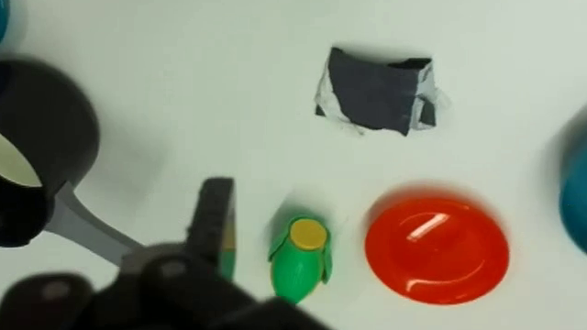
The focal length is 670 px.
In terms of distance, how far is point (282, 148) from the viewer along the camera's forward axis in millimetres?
462

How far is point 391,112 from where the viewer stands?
40.9 cm

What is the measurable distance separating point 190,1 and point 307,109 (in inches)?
3.99

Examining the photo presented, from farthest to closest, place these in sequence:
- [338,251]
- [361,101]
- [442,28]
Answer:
[338,251] → [361,101] → [442,28]

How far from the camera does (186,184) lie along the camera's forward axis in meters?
0.508

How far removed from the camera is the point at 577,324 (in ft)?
1.579

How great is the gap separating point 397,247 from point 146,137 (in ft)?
0.643

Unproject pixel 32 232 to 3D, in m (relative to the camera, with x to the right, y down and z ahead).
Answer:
(-0.183, 0.047, 0.474)

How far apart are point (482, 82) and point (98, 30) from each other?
25.0 cm

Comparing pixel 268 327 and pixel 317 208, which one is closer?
pixel 268 327

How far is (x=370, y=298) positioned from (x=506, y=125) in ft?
0.623

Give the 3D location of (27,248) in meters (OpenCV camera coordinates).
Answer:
(-0.240, 0.075, 0.613)

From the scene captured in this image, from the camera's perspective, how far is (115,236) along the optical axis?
1.533ft

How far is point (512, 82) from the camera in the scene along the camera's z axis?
1.264 feet

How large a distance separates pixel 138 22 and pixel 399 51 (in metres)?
0.170

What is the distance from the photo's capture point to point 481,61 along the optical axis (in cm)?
38.3

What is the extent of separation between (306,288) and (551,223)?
0.168m

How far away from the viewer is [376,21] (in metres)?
0.385

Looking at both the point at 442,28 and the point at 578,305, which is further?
the point at 578,305

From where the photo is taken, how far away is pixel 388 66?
39.5 centimetres

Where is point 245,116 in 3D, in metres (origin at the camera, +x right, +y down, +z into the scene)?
(-0.033, -0.033, 0.454)

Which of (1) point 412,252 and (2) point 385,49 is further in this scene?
(1) point 412,252

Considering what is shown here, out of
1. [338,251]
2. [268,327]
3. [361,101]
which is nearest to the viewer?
[268,327]
